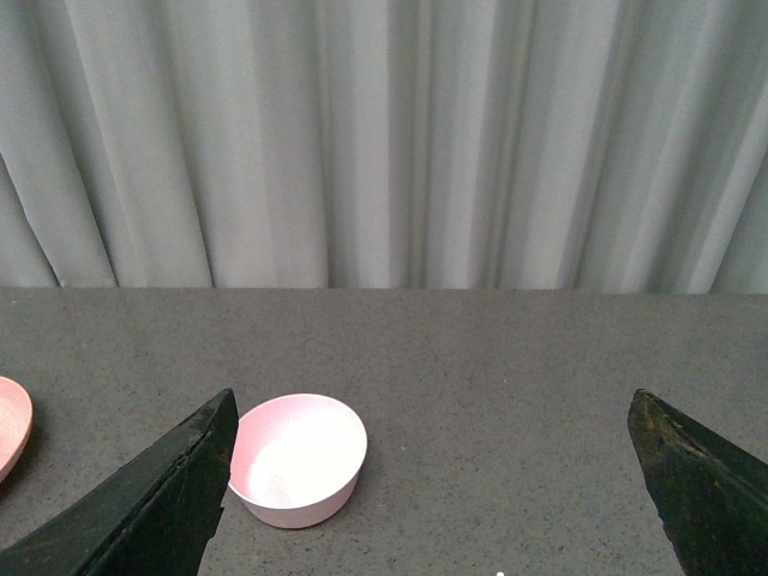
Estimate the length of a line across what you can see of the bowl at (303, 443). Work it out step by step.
True size ≈ 12.2 cm
Opposite edges: (283, 527), (311, 394)
Size in pixels = √((311 − 283)² + (527 − 394)²) = 136 px
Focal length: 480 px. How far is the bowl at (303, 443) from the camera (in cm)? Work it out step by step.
Distance from the camera = focal length × true size ÷ size in pixels = 480 × 12.2 ÷ 136 = 43.1 cm
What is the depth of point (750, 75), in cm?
58.1
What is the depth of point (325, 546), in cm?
37.3
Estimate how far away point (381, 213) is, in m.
0.663
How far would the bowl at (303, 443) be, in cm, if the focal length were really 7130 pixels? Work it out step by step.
Distance from the camera = focal length × true size ÷ size in pixels = 7130 × 12.2 ÷ 136 = 639.6 cm
